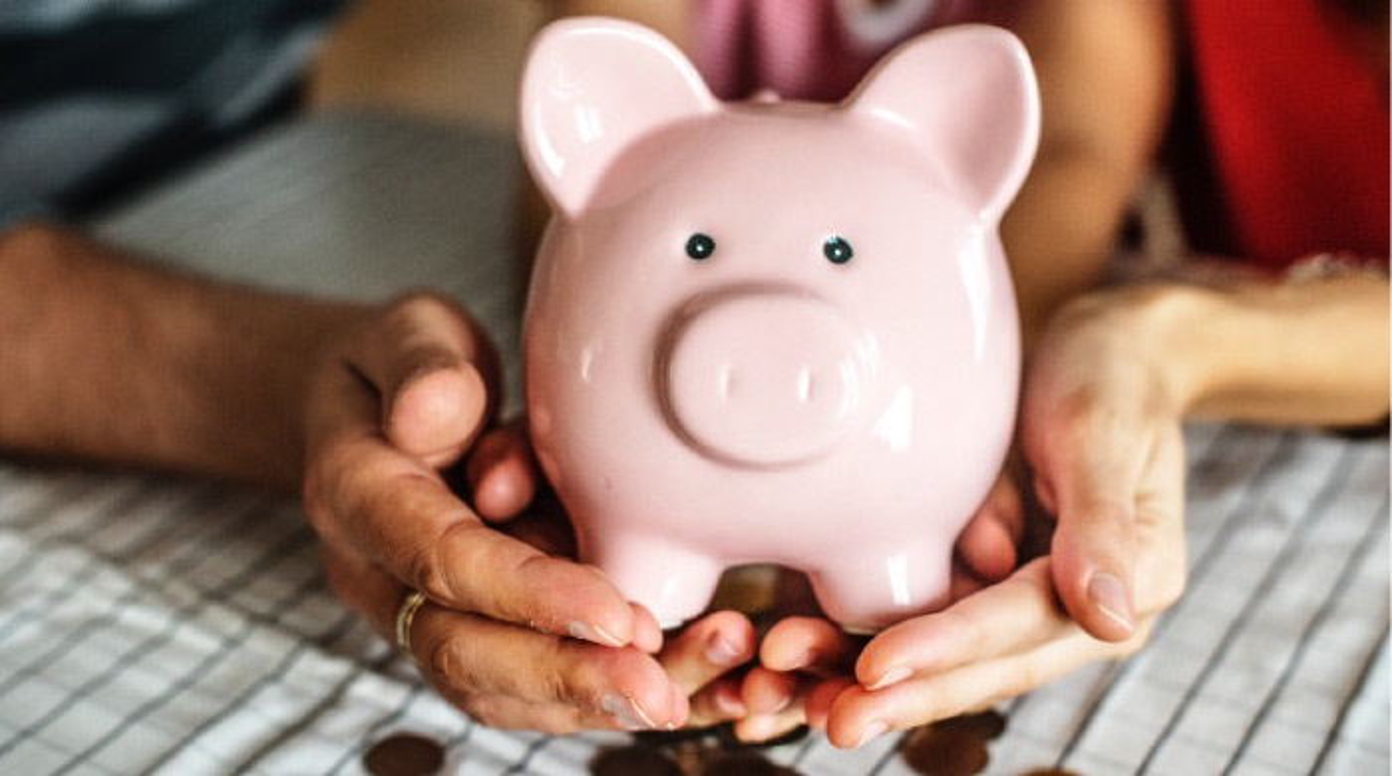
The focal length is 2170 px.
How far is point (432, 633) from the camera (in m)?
0.583
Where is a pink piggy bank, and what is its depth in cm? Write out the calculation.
Position in the image: (772, 313)
Edges: (772, 98), (832, 617)
Size in the image = √((832 − 772)² + (617 − 98)²) = 522 px
Actual size ≈ 13.2 cm
Depth = focal length × actual size ÷ size in the image = 2170 × 13.2 ÷ 522 = 54.9 cm
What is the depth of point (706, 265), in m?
0.539
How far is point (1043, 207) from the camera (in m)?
0.780
